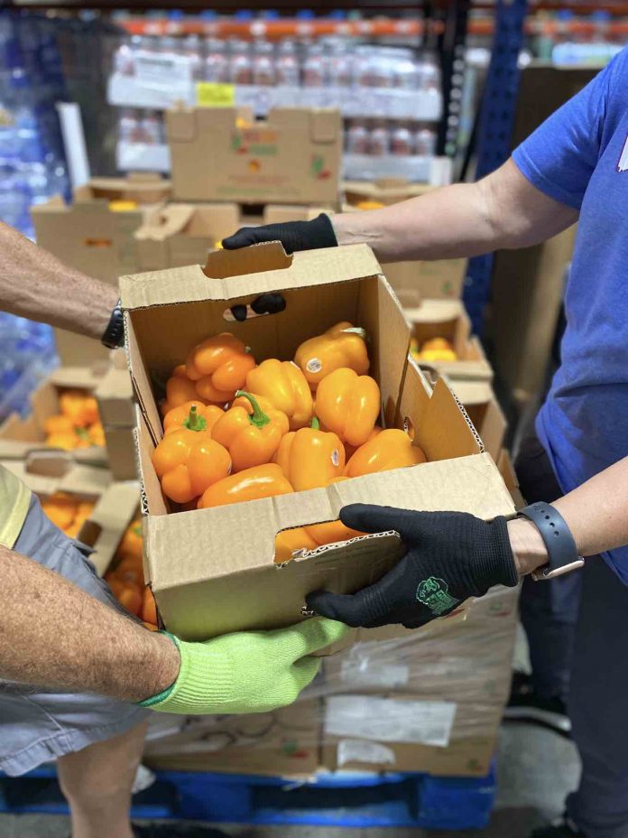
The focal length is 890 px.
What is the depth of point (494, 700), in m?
1.31
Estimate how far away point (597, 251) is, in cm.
93.7
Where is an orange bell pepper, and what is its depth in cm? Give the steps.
Pixel: (247, 487)
Edge pixels: (198, 501), (285, 476)
Size in the image = √((285 - 198)² + (501 - 476)²) = 91 px
Physical size ≈ 9.1 cm
Depth = focal length × physical size / size in the image = 890 × 9.1 / 91 = 89.0 cm
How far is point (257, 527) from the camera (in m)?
0.77
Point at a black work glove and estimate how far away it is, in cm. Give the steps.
Pixel: (424, 566)
Edge pixels: (309, 602), (509, 541)
Size in the image = √((509 - 309)² + (602 - 541)²) = 209 px
Physical size ≈ 18.6 cm
Depth = focal length × physical size / size in the image = 890 × 18.6 / 209 = 79.2 cm
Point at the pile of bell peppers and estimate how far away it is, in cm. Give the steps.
Pixel: (274, 427)
Edge pixels: (161, 441), (404, 432)
Size in the image = √((404 - 161)² + (441 - 432)²) = 243 px
Physical size ≈ 26.8 cm
Depth = focal length × physical size / size in the image = 890 × 26.8 / 243 = 98.2 cm
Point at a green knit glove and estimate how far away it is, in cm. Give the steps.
Pixel: (246, 669)
Edge pixels: (140, 703), (347, 629)
Size in the image = √((347 - 140)² + (703 - 629)²) = 220 px
Physical size ≈ 20.7 cm
Depth = focal length × physical size / size in the image = 890 × 20.7 / 220 = 83.7 cm
